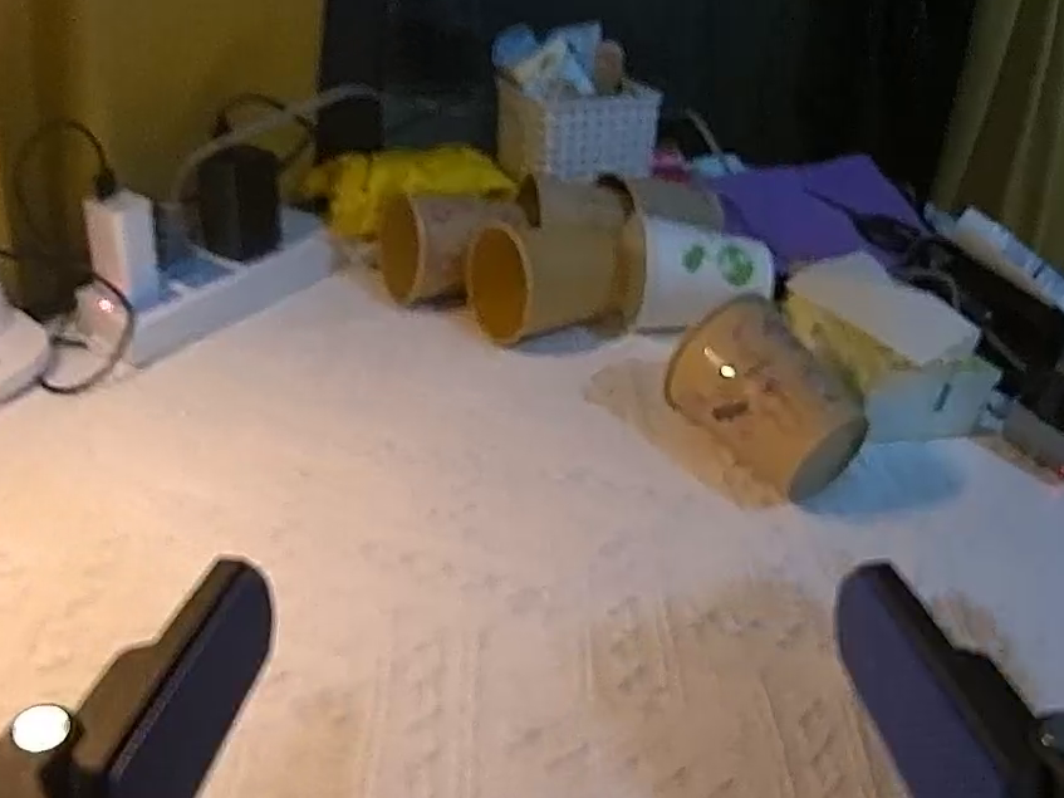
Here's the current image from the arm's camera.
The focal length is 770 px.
<question>For my lab report, what is the width of the brown paper cup at 537,283 in m? Roughly is fine.</question>
<answer>0.06</answer>
<question>Which has the larger distance to the camera, the brown paper cup at 537,283 or the white basket?</question>
<answer>white basket</answer>
<question>What's the 3D distance the white basket at 543,135 to the brown paper cup at 537,283 in m? Roughly is fine.</question>
<answer>0.15</answer>
<question>How long is the brown paper cup at 537,283, measured along its longest visible side in m? Roughly is fine.</question>
<answer>0.09</answer>
